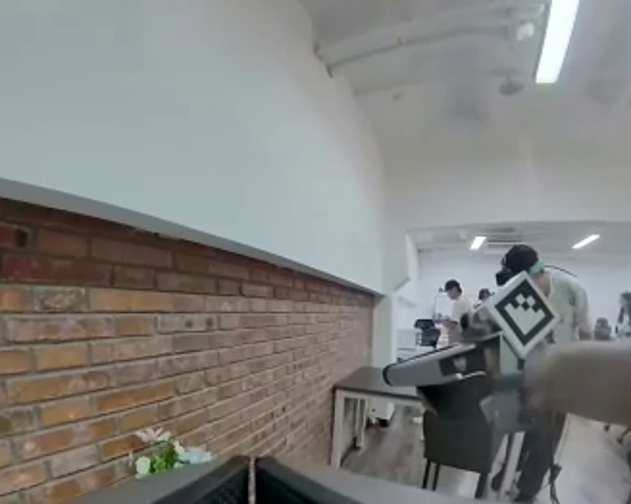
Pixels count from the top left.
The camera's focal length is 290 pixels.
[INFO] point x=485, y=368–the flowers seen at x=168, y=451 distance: 0.639 m
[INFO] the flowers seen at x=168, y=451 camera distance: 0.494 m
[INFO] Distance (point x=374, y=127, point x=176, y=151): 2.985 m
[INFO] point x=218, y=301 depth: 0.882 m
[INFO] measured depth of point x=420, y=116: 3.094 m
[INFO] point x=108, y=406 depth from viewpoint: 0.470 m
